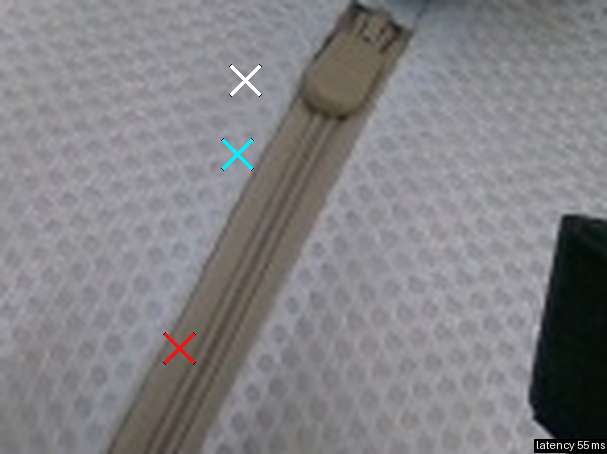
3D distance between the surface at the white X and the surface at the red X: 0.050 metres
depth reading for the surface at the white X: 0.161 metres
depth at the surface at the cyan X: 0.156 metres
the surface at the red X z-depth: 0.142 metres
